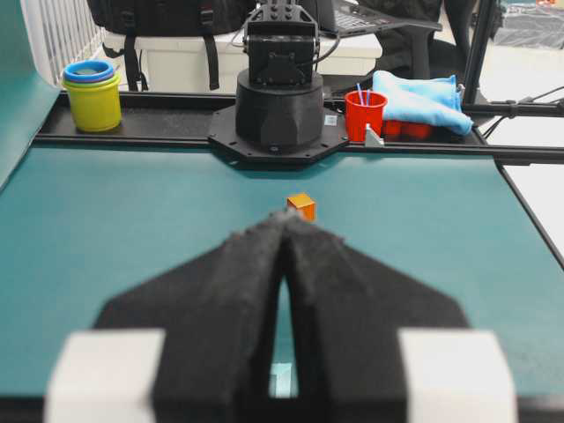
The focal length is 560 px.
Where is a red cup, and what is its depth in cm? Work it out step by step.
Location: (365, 115)
Edge pixels: (345, 116), (382, 116)
Span in the image = 382 - 345 = 37 px
Actual span ~ 5.5 cm
Depth = focal length * actual span / span in the image = 560 * 5.5 / 37 = 83.2 cm
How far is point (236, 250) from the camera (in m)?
0.091
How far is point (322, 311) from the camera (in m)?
0.070
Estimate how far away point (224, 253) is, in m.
0.089
